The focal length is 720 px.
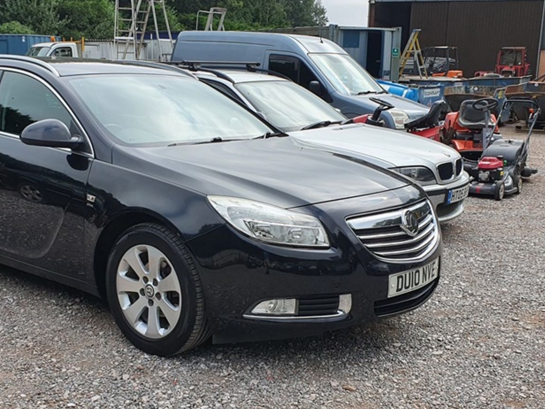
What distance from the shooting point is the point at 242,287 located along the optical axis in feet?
12.1

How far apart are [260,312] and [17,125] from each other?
2214mm

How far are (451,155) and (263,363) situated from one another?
12.4 feet

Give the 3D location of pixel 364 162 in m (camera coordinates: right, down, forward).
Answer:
(0.60, -0.27, 4.78)

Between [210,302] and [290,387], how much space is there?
0.59 meters

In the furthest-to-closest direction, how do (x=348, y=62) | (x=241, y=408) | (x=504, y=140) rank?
(x=348, y=62) → (x=504, y=140) → (x=241, y=408)

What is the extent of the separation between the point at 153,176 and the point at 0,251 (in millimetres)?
1461

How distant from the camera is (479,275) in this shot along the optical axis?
19.5 ft

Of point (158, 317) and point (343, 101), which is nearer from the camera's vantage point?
point (158, 317)

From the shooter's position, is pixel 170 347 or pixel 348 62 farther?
pixel 348 62

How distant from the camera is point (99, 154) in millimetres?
4222

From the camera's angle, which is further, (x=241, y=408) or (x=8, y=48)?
(x=8, y=48)

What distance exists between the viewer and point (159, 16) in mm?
30541

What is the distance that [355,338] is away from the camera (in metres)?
4.38

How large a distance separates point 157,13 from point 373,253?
28351mm

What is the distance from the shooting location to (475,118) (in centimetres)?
1020

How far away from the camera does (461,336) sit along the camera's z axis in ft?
15.0

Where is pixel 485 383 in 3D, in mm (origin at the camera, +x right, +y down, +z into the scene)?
(1119, 946, 3911)

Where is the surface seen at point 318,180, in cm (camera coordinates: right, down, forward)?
(26, -14, 416)

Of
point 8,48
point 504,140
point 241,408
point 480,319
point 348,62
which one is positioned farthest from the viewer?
point 8,48

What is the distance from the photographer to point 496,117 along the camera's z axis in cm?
1150

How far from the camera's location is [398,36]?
25.3 meters

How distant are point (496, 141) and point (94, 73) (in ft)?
22.4
